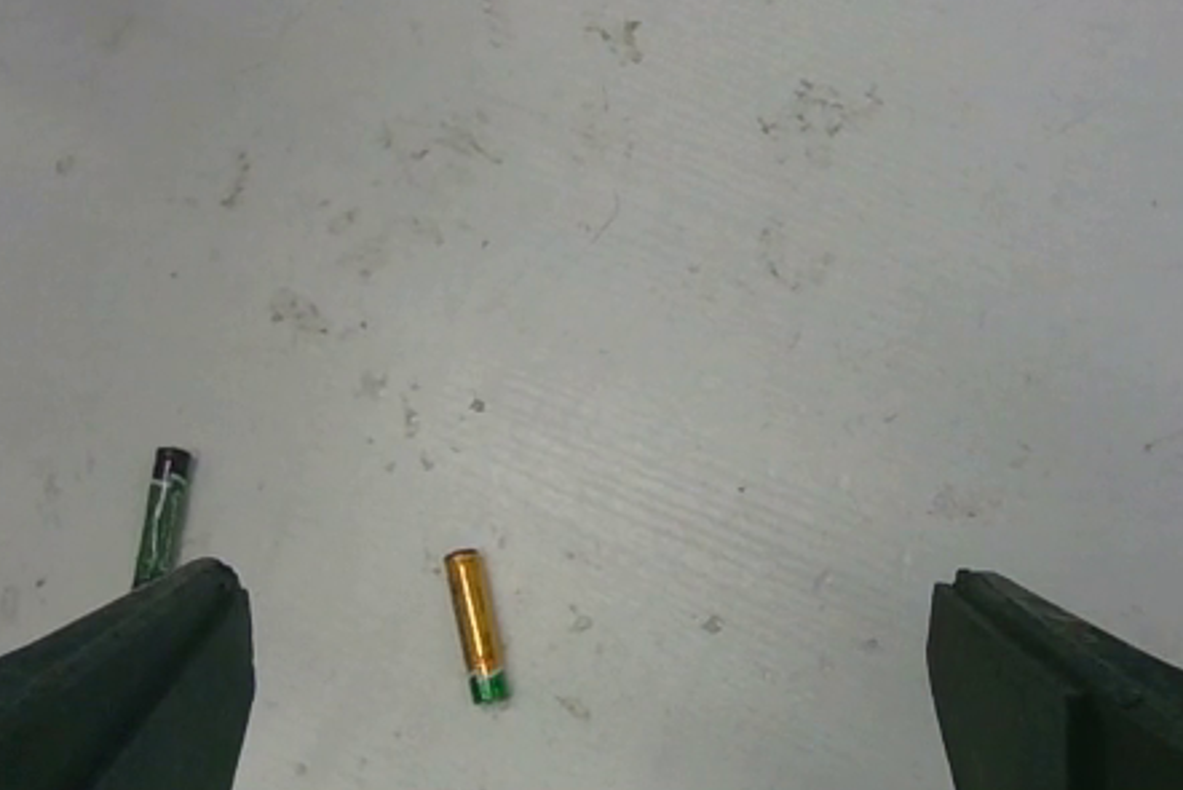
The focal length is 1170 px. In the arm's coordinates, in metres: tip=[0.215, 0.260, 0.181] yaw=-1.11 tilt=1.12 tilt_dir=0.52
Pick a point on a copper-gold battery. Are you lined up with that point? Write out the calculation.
Copper-gold battery: pixel (467, 566)
Spot straight below the gripper: (678, 665)
Error right in the image ≈ -0.059 m
Error up in the image ≈ 0.028 m
Image right, in the arm's axes = (cos(yaw), sin(yaw)) = (cos(-1.11), sin(-1.11)) = (0.445, -0.896)
Image up, in the arm's axes = (-sin(yaw), cos(yaw)) = (0.896, 0.445)
Move = error right × image right + error up × image up = -0.059 × (0.445, -0.896) + 0.028 × (0.896, 0.445) = (-0.001, 0.065) m
Target = tip + move = (0.215, 0.260) + (-0.001, 0.065) = (0.214, 0.325) m
Distance to move = √((-0.001)² + 0.065²) = 0.065 m
Lined up (within 0.02 m)? 0.065 ≥ 0.02, so no
